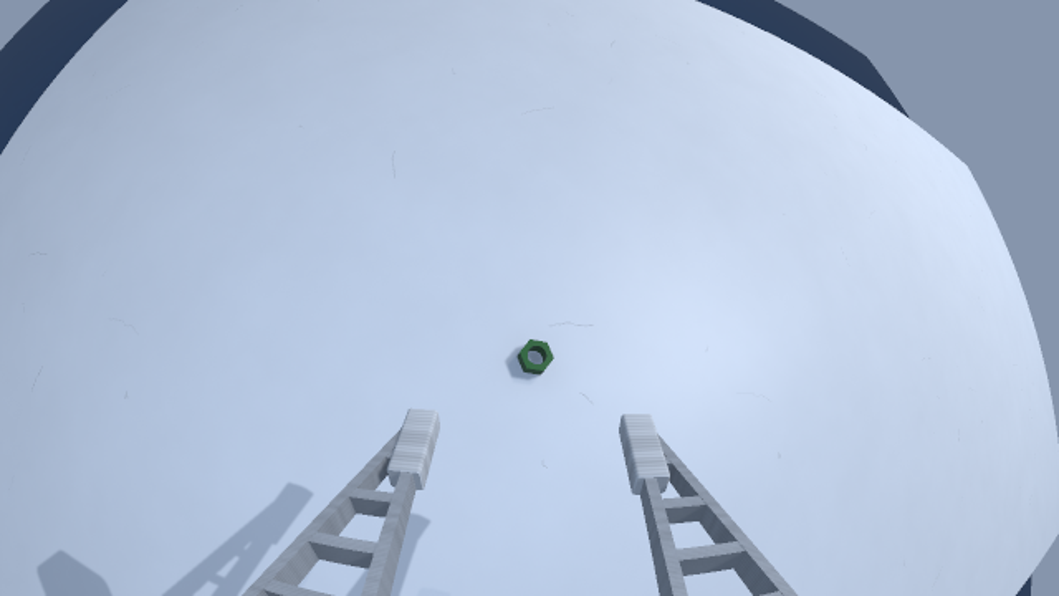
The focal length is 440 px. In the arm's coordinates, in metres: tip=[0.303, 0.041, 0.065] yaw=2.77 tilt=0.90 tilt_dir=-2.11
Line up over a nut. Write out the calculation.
Nut: pixel (541, 351)
Going straight down, the gripper lands at: (493, 447)
Offset right in the picture ≈ 0.023 m
Offset up in the picture ≈ 0.051 m
Picture right, in the arm's axes = (cos(yaw), sin(yaw)) = (cos(2.77), sin(2.77)) = (-0.932, 0.363)
Picture up, in the arm's axes = (-sin(yaw), cos(yaw)) = (-0.363, -0.932)
Move = offset right * picture right + offset up * picture up = 0.023 * (-0.932, 0.363) + 0.051 * (-0.363, -0.932) = (-0.040, -0.039) m
New position = tip + move = (0.303, 0.041) + (-0.040, -0.039) = (0.263, 0.002) m
Length of the move = sqrt((-0.040)^2 + (-0.039)^2) = 0.056 m
Already lined up (within 0.02 m)? 0.056 >= 0.02, so no
